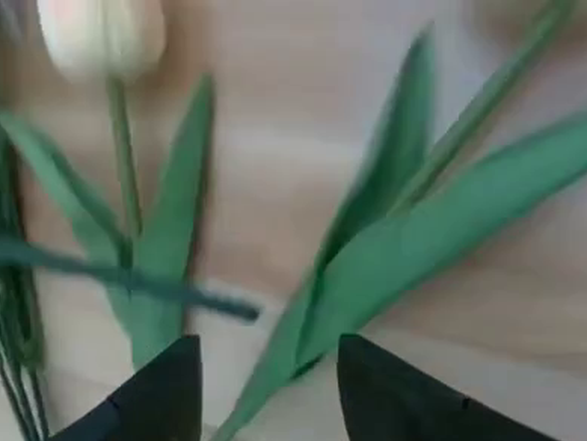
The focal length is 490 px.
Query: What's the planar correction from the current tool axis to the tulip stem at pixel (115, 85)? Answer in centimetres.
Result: left by 4.3 centimetres and up by 5.8 centimetres
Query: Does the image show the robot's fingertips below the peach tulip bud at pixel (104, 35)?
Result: yes
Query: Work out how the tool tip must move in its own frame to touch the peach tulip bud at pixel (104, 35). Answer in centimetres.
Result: left by 4.2 centimetres, up by 7.0 centimetres and forward by 4.5 centimetres
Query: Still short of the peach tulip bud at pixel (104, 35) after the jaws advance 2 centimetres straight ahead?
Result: yes
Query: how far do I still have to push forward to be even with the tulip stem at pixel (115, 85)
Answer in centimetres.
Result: around 5.6 centimetres
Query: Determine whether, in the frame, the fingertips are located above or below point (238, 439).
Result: above
